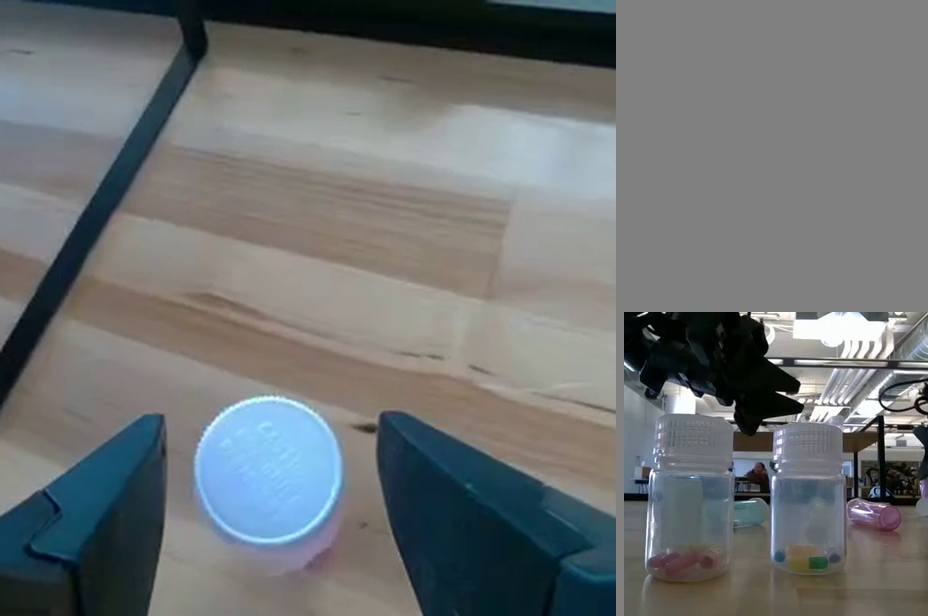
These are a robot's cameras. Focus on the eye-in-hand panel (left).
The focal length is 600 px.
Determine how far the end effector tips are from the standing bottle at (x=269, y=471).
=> About 0.7 cm
